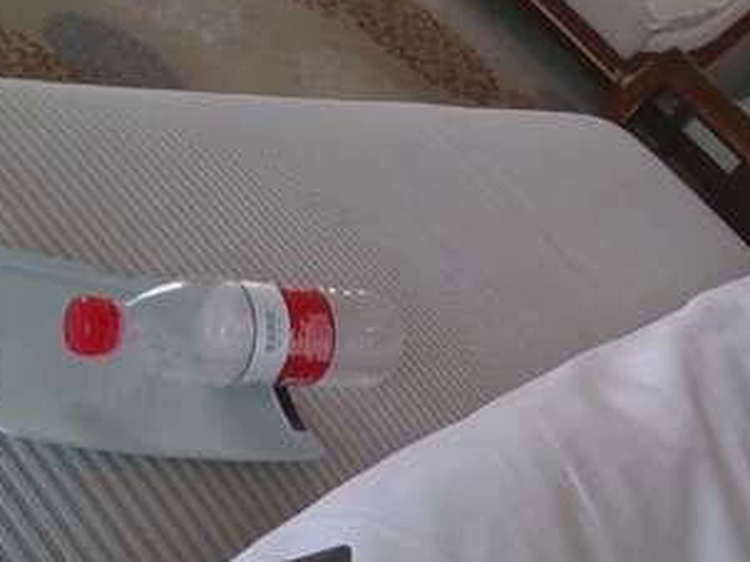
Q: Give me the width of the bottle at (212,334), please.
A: 5.9 cm
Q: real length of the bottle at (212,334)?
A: 21.2 cm
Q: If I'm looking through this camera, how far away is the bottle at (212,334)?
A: 55.2 cm
